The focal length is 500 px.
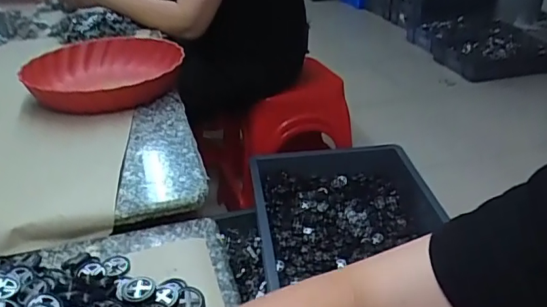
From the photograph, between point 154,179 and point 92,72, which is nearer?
point 154,179

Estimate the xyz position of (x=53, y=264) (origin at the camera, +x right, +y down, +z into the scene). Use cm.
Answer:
(-21.1, 10.6, 48.2)

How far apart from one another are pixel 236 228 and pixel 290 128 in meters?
0.304

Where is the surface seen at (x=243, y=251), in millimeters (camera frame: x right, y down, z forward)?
(-67, 222, 1138)

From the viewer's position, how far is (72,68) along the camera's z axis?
841 mm

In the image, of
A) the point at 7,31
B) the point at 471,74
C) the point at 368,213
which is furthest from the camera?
the point at 471,74

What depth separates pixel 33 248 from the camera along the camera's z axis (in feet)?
1.655

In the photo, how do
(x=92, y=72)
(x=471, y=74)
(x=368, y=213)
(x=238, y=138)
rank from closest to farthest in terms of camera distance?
(x=92, y=72) → (x=368, y=213) → (x=238, y=138) → (x=471, y=74)

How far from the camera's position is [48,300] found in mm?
392

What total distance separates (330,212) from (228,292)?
32.07 inches

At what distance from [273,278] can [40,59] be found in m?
0.640

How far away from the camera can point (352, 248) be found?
1170mm

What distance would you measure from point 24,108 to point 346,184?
811mm

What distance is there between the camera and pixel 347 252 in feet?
3.810

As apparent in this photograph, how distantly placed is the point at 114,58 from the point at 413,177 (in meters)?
0.811

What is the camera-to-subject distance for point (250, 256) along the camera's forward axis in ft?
3.723

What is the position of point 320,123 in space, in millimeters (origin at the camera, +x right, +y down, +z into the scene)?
(132, -85, 1404)

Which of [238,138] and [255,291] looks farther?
[238,138]

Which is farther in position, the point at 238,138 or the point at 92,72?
the point at 238,138

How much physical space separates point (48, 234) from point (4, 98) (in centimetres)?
32.5

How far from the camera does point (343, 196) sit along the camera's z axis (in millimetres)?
1280

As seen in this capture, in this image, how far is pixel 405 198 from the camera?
1282 millimetres

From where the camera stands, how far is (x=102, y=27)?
3.377 feet
